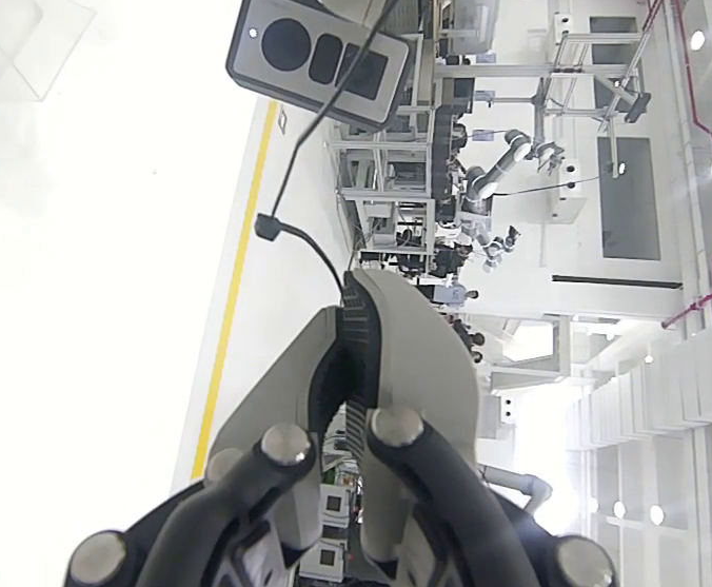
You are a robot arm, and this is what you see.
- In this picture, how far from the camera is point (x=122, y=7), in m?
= 0.439
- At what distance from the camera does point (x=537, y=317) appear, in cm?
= 751.0
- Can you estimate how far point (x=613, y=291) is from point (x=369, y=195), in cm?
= 449.5
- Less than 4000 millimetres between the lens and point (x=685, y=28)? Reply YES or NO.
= NO
